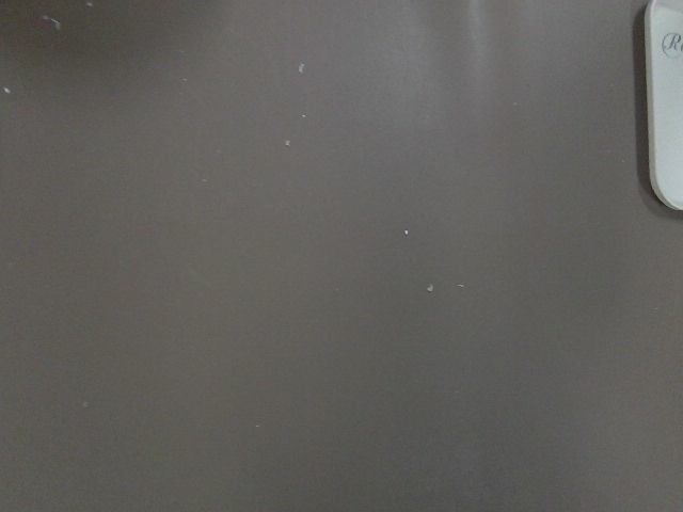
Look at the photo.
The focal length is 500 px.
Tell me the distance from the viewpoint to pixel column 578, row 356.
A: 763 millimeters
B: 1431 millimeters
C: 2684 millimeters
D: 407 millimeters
D
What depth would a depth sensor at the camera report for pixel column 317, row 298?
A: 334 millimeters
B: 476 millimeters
A
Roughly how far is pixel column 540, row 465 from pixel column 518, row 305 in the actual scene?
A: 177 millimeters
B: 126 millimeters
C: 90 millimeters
B
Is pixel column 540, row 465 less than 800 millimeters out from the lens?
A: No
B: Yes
B
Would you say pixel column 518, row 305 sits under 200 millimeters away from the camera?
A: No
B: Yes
A
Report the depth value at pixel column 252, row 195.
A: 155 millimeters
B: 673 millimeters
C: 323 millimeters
C
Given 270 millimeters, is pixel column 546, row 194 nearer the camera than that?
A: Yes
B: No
B
